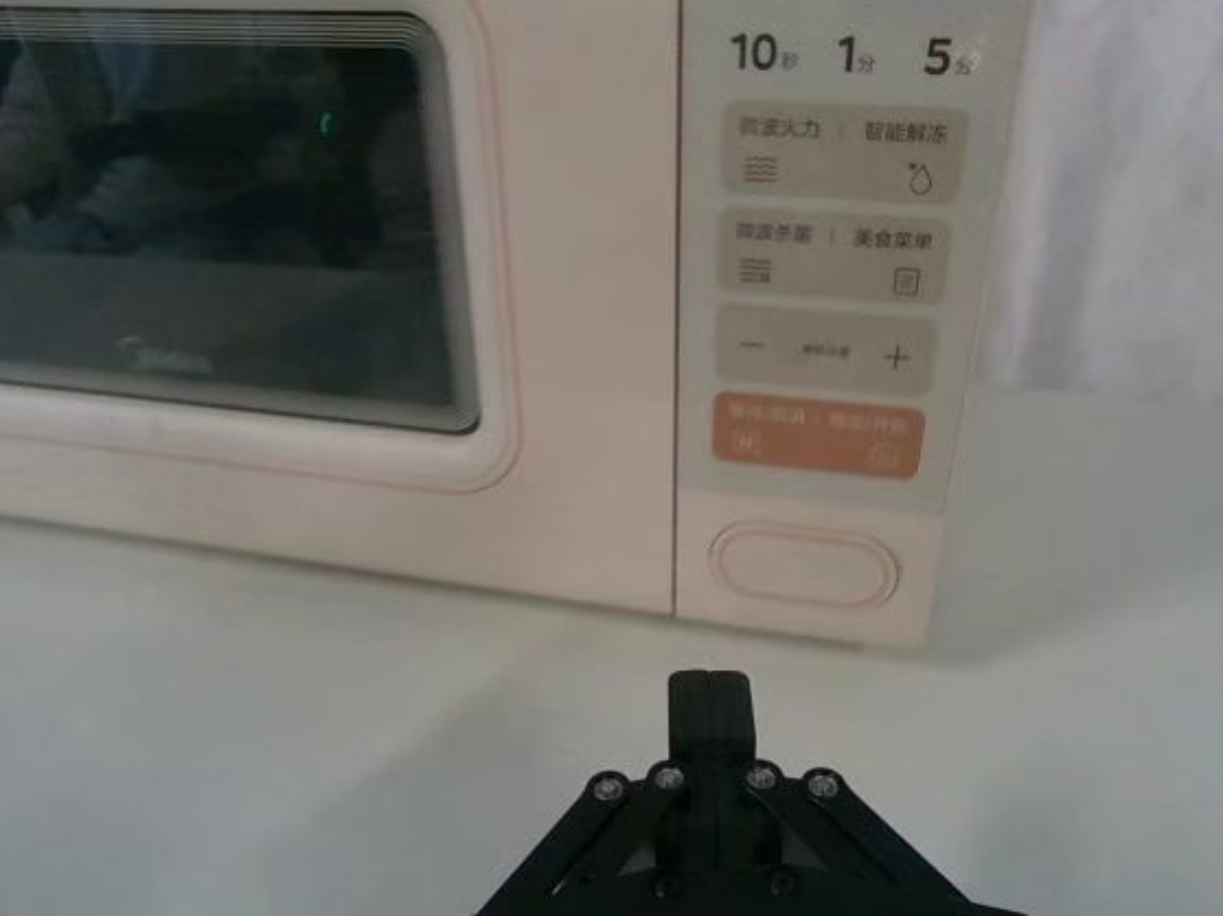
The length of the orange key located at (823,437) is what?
Probably 5.8 cm.
